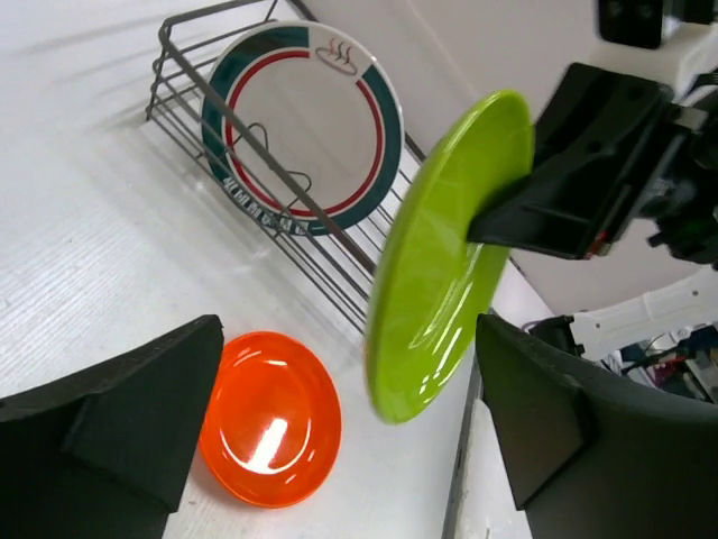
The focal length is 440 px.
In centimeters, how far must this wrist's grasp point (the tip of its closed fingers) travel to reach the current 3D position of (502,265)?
14.6

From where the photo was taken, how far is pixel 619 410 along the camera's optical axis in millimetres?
68

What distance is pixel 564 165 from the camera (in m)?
0.229

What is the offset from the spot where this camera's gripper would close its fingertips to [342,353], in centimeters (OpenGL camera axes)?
(-1.6, -7.1, -34.8)

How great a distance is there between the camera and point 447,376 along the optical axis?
9.07 inches

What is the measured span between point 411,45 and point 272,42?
17.92 inches

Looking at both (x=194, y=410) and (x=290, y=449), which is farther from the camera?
(x=290, y=449)

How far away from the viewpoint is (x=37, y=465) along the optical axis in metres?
0.066

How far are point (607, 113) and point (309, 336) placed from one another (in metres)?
0.341

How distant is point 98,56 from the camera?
42.3 centimetres

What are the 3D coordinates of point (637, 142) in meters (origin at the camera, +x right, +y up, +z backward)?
(0.144, 0.070, -0.227)

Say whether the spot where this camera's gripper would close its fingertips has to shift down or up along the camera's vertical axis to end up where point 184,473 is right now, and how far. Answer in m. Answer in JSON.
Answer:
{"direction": "down", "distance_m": 0.038}

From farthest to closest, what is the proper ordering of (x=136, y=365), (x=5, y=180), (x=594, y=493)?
(x=5, y=180) → (x=136, y=365) → (x=594, y=493)

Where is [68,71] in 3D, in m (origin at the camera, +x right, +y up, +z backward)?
(-0.268, 0.186, -0.396)

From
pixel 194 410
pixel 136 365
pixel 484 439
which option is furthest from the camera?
pixel 484 439

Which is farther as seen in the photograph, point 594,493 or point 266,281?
point 266,281

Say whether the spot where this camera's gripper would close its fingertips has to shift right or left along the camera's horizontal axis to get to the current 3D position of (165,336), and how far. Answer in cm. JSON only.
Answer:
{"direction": "left", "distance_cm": 4.8}

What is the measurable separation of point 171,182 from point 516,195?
33.6cm

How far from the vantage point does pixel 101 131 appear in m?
0.395

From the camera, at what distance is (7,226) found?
1.028 ft

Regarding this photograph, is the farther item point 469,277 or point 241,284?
point 241,284

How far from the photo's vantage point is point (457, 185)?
193mm

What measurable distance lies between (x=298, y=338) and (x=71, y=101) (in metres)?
0.302

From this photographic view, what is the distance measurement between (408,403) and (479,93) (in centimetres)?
72.0

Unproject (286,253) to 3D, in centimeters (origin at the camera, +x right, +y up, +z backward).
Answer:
(-8.5, 2.5, -49.2)

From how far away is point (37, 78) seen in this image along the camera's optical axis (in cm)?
37.2

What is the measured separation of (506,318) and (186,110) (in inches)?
24.87
